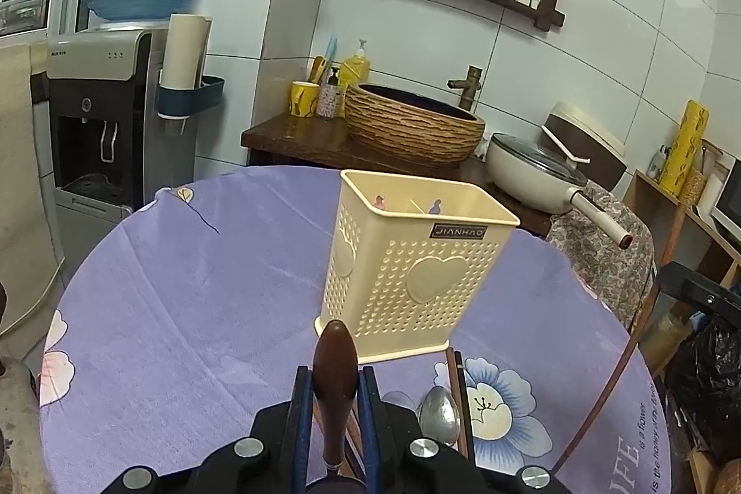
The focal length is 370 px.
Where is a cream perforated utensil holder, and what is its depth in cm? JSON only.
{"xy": [412, 279], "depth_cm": 27.7}
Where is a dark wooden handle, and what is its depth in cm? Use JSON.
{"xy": [335, 375], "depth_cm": 11.4}
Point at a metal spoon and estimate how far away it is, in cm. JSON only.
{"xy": [440, 423], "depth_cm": 27.6}
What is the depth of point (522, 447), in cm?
27.8
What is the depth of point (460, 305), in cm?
33.0
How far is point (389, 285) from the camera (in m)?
0.27
